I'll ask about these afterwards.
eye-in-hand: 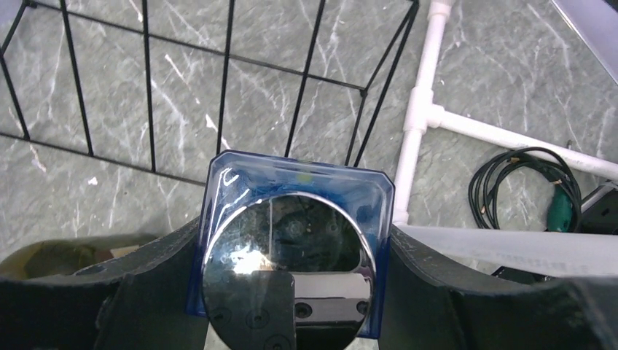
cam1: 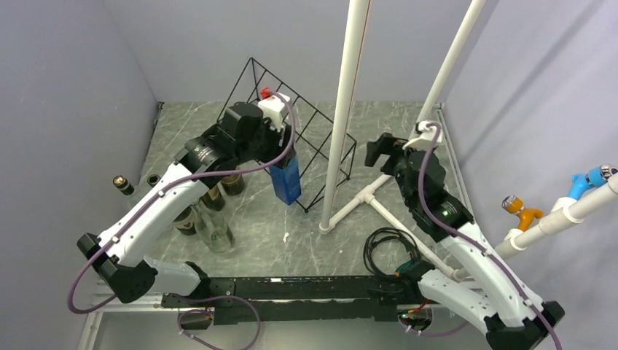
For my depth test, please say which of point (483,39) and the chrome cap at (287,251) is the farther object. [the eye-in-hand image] point (483,39)
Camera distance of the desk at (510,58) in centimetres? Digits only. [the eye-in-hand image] 51.9
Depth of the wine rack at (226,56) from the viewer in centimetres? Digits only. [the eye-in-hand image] 47.0
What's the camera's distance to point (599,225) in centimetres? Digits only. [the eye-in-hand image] 45.6
